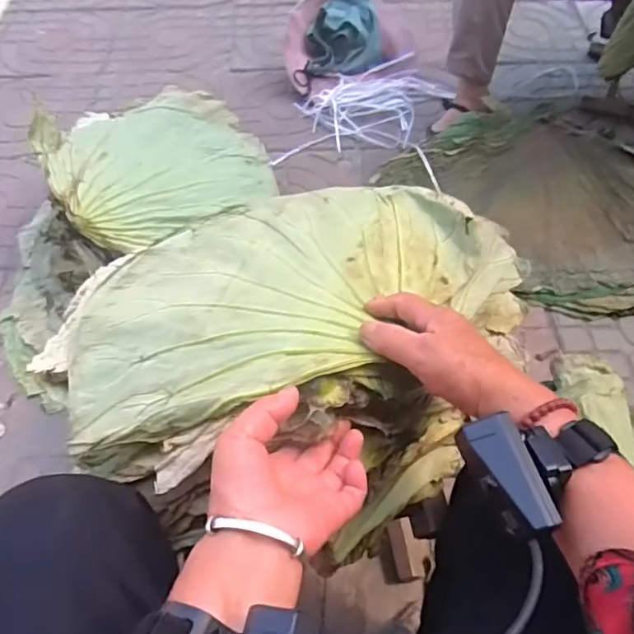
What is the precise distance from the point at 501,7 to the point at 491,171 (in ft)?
1.059

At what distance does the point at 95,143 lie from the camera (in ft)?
3.101

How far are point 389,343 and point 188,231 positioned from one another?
13.21 inches

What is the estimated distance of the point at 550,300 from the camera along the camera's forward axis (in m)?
1.013

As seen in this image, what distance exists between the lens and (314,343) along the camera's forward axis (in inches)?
17.24

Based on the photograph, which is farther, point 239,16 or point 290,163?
point 239,16

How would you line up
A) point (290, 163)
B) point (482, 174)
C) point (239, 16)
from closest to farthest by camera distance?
point (482, 174)
point (290, 163)
point (239, 16)

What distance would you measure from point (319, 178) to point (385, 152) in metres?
0.167

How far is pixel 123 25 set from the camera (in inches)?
65.94

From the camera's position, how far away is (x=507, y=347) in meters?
0.582

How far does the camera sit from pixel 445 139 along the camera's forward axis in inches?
44.34

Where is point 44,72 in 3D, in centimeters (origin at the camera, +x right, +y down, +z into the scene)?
(-74.3, -66.9, 156.2)

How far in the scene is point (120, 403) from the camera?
0.487 metres

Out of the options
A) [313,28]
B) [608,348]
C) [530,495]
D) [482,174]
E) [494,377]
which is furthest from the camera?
[313,28]

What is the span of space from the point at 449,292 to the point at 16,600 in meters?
0.423

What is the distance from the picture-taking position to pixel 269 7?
1.665 m

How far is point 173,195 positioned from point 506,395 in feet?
2.273

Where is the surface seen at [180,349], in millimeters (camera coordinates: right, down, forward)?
(-115, 27, 483)

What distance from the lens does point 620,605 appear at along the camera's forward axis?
289mm

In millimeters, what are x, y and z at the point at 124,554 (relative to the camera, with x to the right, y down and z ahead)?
(-132, 164, 394)

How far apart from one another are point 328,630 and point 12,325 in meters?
0.728

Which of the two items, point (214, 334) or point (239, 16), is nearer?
point (214, 334)
